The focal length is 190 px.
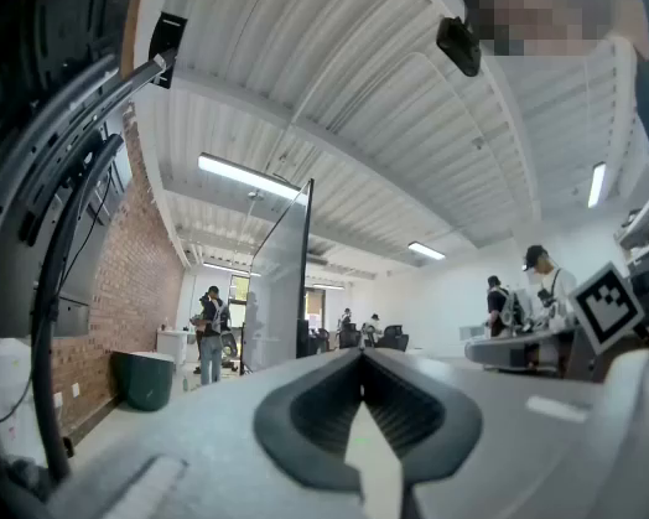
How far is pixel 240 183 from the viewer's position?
216.6 cm

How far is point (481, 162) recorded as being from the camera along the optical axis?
1467mm

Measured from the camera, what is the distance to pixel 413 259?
3.918 m

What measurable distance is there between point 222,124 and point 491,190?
123.53 inches

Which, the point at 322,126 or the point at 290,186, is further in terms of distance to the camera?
the point at 290,186

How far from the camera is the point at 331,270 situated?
437.1 centimetres

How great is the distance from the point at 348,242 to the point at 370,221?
60.3cm

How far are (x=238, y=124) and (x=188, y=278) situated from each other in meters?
3.680

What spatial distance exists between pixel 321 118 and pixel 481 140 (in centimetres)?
152.0

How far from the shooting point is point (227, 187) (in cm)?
222.5

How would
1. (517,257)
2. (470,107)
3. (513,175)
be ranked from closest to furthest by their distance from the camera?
(470,107), (513,175), (517,257)

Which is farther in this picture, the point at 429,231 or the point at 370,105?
the point at 429,231

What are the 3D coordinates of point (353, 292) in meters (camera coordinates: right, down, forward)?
(0.745, 0.872, 4.744)

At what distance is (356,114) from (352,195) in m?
1.048

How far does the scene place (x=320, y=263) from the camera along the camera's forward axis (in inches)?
149.36

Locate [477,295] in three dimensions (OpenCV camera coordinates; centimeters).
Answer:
(291.1, 70.9, 285.7)

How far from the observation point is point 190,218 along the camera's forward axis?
9.514 feet

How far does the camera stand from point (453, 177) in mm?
1749

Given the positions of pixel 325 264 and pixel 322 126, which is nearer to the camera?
pixel 322 126

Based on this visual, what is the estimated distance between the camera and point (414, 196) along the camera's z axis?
76.89 inches

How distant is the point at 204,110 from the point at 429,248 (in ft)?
10.906

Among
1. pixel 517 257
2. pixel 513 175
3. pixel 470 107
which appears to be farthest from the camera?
pixel 517 257

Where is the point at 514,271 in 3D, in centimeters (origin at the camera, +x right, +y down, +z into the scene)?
(339.9, 23.5, 236.7)
